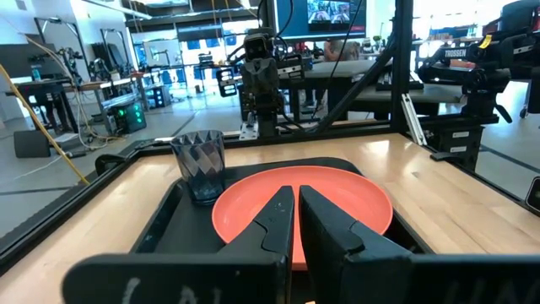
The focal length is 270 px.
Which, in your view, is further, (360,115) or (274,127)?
(360,115)

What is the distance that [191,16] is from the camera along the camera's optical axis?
208.42 inches

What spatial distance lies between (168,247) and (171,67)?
223.82 inches

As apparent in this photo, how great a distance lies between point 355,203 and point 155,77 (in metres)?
5.913

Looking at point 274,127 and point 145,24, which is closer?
point 274,127

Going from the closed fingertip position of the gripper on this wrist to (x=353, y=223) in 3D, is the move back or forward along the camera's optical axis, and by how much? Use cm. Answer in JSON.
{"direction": "back", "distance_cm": 3.7}

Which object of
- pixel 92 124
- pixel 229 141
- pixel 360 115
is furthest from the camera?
pixel 92 124

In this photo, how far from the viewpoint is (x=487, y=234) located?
0.339m

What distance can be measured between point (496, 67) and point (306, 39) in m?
0.702

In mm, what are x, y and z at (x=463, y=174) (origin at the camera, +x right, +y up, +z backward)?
(351, -36, -495)

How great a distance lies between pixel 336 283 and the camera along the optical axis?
0.065m

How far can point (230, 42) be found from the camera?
17.603 feet

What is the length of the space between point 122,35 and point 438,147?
629.0 cm

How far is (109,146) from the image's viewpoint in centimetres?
391.1

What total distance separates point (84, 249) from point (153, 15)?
615.4 cm

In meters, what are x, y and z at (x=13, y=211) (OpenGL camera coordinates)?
(-2.242, -0.494, -2.345)

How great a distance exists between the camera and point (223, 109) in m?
5.437

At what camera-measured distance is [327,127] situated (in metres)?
0.762

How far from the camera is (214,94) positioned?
5.885 meters

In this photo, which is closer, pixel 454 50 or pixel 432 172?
pixel 432 172

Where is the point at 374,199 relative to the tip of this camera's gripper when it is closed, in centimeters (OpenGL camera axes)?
(13.9, -4.7, -28.8)

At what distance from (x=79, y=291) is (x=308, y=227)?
0.065 m

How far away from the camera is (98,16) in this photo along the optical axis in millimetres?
5123

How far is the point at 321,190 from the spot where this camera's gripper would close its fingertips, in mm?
362

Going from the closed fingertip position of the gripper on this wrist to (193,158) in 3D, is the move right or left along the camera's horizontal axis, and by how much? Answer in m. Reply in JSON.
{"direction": "left", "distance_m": 0.142}

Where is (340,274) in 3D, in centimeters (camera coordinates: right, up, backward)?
(1.5, -2.7, -6.2)

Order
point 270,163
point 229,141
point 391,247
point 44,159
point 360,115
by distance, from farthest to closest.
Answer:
1. point 44,159
2. point 360,115
3. point 229,141
4. point 270,163
5. point 391,247
